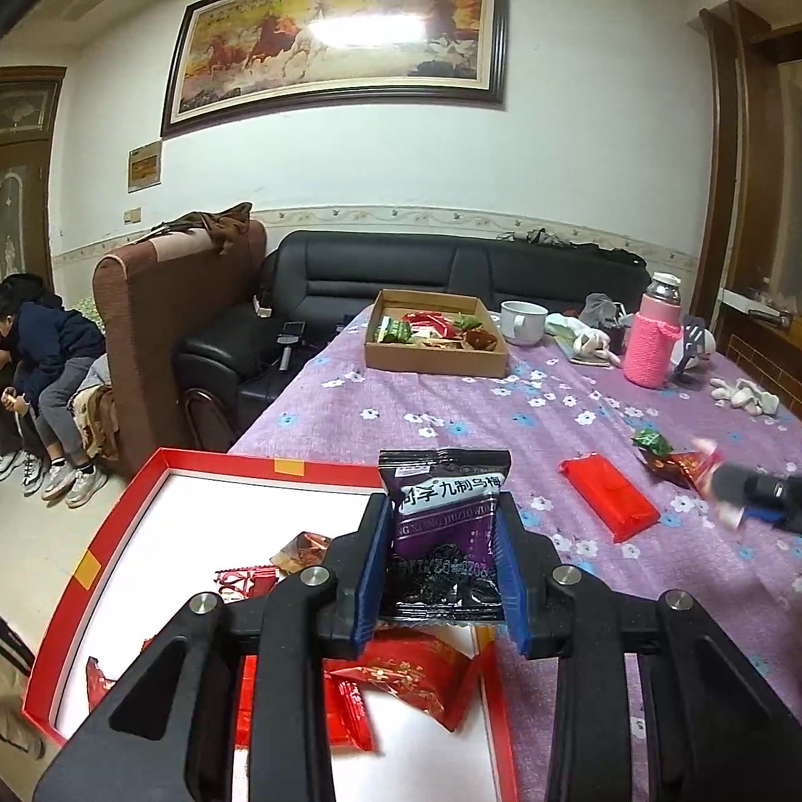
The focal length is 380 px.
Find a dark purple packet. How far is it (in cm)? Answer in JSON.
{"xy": [442, 494], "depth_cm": 11.0}
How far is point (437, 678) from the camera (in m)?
0.146
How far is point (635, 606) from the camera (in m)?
0.067
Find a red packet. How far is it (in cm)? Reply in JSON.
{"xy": [613, 496], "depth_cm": 30.3}
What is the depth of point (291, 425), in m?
0.366
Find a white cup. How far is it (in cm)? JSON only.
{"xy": [520, 324], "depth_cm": 61.2}
